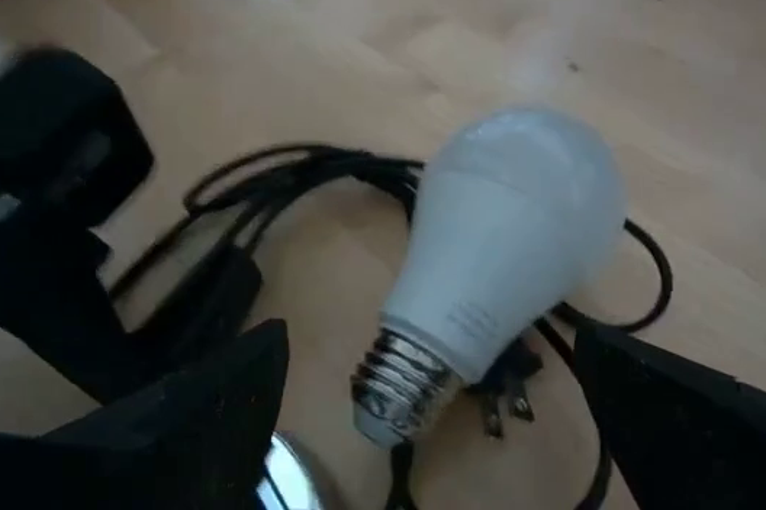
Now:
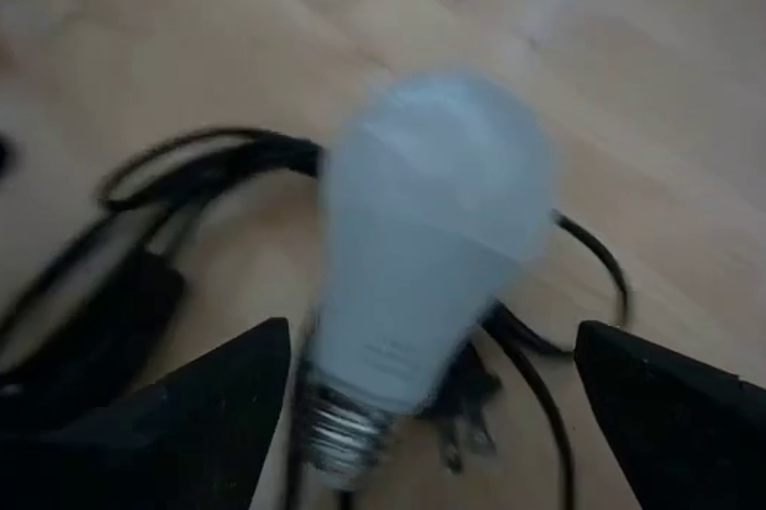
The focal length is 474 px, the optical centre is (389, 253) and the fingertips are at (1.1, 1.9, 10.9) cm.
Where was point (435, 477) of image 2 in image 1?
[479, 445]
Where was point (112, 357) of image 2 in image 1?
[213, 333]
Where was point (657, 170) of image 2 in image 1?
[700, 171]
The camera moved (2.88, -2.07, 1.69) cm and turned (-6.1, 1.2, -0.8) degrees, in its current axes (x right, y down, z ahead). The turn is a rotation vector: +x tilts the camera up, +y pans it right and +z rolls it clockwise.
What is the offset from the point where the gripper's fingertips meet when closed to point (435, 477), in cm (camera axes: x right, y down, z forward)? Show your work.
In image 1: (479, 445)
Lens distortion: small
With the camera's turn undone = (479, 445) rotated by (6.1, -1.2, 0.8) degrees = (463, 389)
Disparity in y = 389 - 477 = -88 px
Pixels from centre = 389 - 253 = 136 px
Depth = (focal length · move down - pixels from centre · move ahead) / disparity = (474 · (-2.07) - 136 · 1.69) / (-88) = (-981.18 - 229.84) / (-88) = -1211.02 / (-88) = 13.8 cm
Right of the camera = (x - centre x) · depth / focal length = (435 - 389) · 13.8 / 474 = 1.3 cm
Down from the camera = (y - centre y) · depth / focal length = (477 - 253) · 13.8 / 474 = 6.5 cm
From the fingertips = (right, down, depth) - fingertips = (1.3, 6.5, 13.8) - (1.1, 1.9, 10.9) = (0.2, 4.6, 2.9) cm
Between the fingers? no
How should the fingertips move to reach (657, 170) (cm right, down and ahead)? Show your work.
In image 1: (700, 171)
Lens distortion: small
With the camera's turn undone = (700, 171) rotated by (6.1, -1.2, 0.8) degrees = (695, 124)
Disparity in y = 124 - 170 = -46 px
Pixels from centre = 124 - 253 = -129 px
Depth = (focal length · move down - pixels from centre · move ahead) / disparity = (474 · (-2.07) - (-129) · 1.69) / (-46) = (-981.18 - (-218.01)) / (-46) = -763.17 / (-46) = 16.6 cm
Right of the camera = (x - centre x) · depth / focal length = (657 - 389) · 16.6 / 474 = 9.4 cm
Down from the camera = (y - centre y) · depth / focal length = (170 - 253) · 16.6 / 474 = -2.9 cm
From the fingertips = (right, down, depth) - fingertips = (9.4, -2.9, 16.6) - (1.1, 1.9, 10.9) = (8.3, -4.8, 5.7) cm
Between the fingers? no
